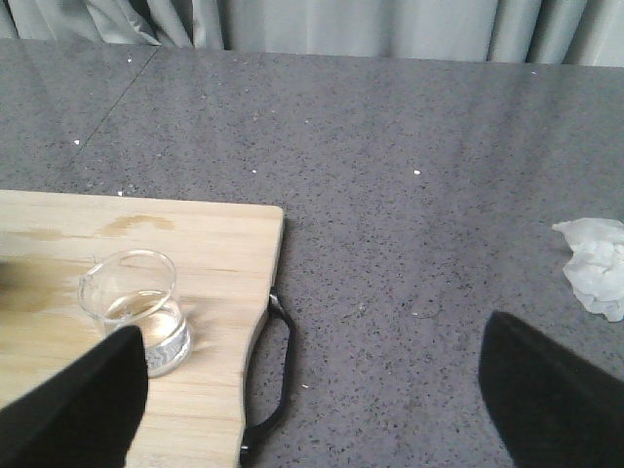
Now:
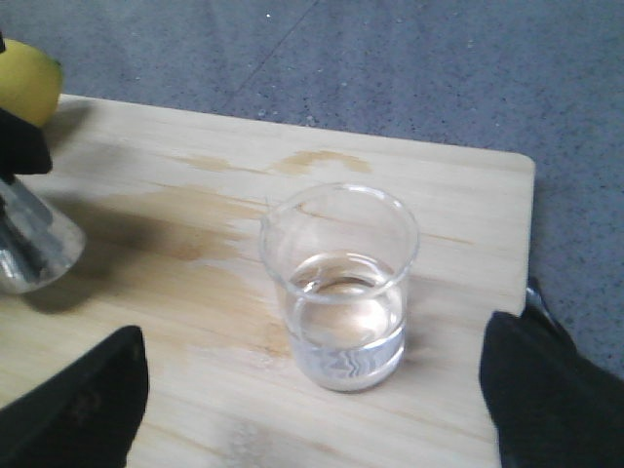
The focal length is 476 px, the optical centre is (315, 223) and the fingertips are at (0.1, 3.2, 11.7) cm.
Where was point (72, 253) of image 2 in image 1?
out of view
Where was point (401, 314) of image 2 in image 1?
[179, 321]
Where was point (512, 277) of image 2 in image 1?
[260, 289]
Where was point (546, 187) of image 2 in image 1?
[296, 225]
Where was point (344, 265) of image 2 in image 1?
[142, 299]
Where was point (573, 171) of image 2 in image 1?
[314, 212]
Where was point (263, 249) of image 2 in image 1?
[81, 299]
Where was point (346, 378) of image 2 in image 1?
[151, 369]
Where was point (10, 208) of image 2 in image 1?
out of view
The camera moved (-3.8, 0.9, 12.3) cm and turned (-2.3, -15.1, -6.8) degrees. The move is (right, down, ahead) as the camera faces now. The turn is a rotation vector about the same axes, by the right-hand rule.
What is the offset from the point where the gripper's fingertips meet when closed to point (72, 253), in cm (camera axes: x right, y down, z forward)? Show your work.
Match in image 1: out of view, so can't triangulate
Depth: about 20.9 cm
Right of the camera = (x - centre x) * depth / focal length = (72 - 315) * 20.9 / 476 = -10.7 cm
Down from the camera = (y - centre y) * depth / focal length = (253 - 223) * 20.9 / 476 = 1.3 cm
Offset = (right, down, depth) - fingertips = (-10.7, 1.3, 20.9) - (0.1, 3.2, 11.7) = (-10.8, -1.9, 9.2) cm
Would closing now pinch that exact spot? no
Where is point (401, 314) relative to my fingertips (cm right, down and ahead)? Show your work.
Match in image 1: (179, 321)
Lens distortion: small
Without the rotation = (179, 321) rotated by (2.3, 15.1, 6.8) degrees = (299, 289)
Shift in x = 299 - 401 = -102 px
Pixels from centre = 299 - 315 = -16 px
Depth = (focal length * move right - pixels from centre * move ahead) / shift = (476 * (-3.8) - (-16) * 12.3) / (-102) = (-1808.8 - (-196.8)) / (-102) = -1612 / (-102) = 15.8 cm
Right of the camera = (x - centre x) * depth / focal length = (401 - 315) * 15.8 / 476 = 2.9 cm
Down from the camera = (y - centre y) * depth / focal length = (314 - 223) * 15.8 / 476 = 3.0 cm
Offset = (right, down, depth) - fingertips = (2.9, 3.0, 15.8) - (0.1, 3.2, 11.7) = (2.8, -0.2, 4.1) cm
Would closing now pinch that exact spot? no
